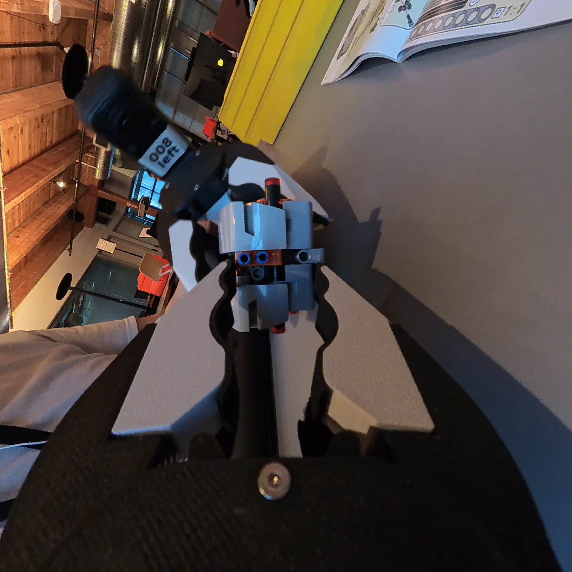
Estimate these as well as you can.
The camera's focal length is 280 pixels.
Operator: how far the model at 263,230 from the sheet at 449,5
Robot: approx 0.173 metres
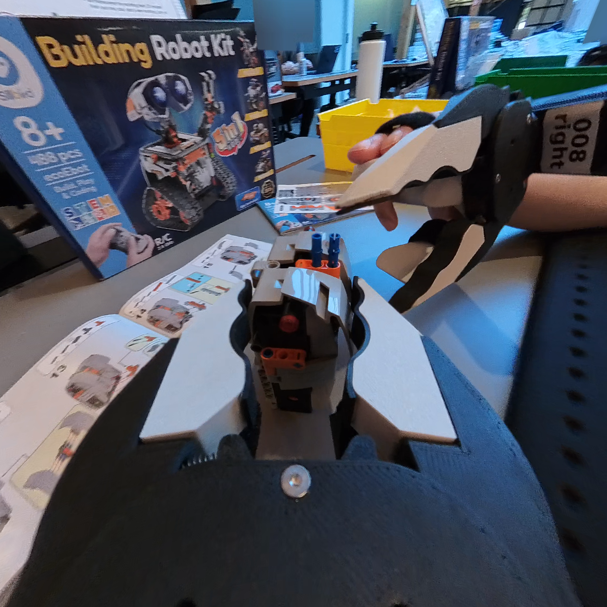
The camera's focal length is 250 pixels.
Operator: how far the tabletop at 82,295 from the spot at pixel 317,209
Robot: approx 0.346 metres
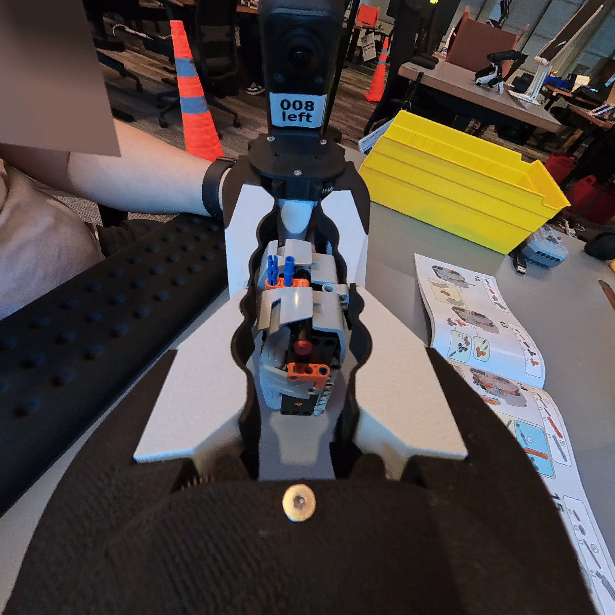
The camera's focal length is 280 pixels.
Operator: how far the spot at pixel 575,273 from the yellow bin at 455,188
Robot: approx 0.276 metres
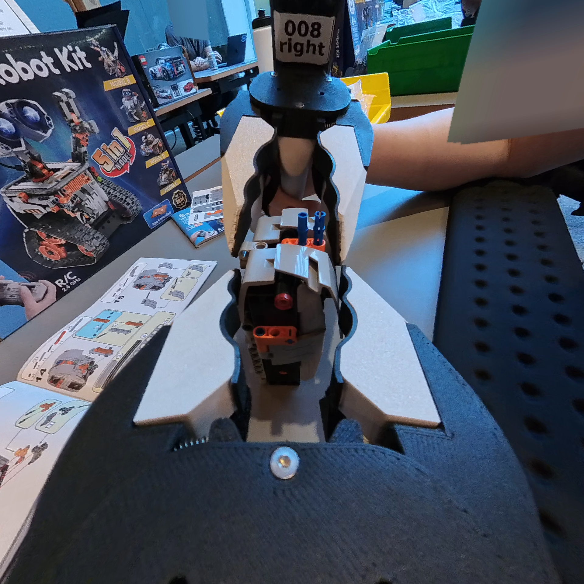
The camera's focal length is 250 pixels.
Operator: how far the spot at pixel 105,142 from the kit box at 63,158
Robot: approx 0.054 metres
